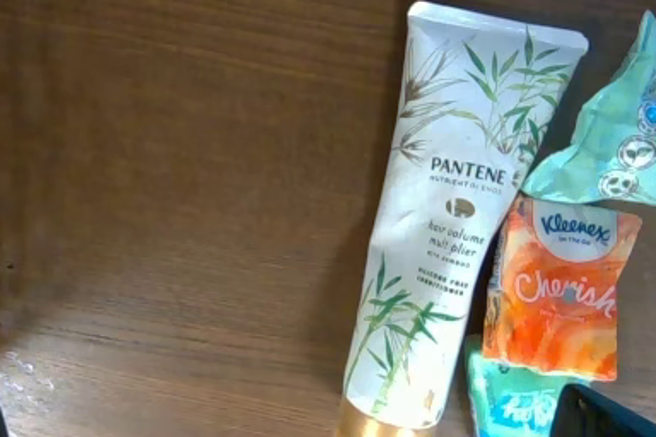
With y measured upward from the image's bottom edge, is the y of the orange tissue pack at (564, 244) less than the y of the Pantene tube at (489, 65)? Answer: yes
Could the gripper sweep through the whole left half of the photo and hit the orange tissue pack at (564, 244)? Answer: no
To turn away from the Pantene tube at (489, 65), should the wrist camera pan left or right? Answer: left
